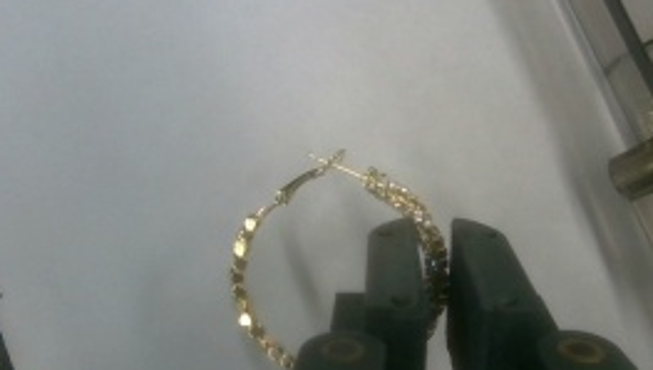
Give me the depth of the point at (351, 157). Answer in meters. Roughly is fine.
About 0.13 meters

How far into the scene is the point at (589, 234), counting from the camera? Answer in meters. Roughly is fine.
About 0.13 meters

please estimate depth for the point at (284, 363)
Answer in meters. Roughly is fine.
About 0.13 meters

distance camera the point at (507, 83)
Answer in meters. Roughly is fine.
About 0.13 meters

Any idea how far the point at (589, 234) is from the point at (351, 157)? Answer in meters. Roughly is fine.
About 0.06 meters

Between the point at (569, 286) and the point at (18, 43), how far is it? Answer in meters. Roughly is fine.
About 0.14 meters

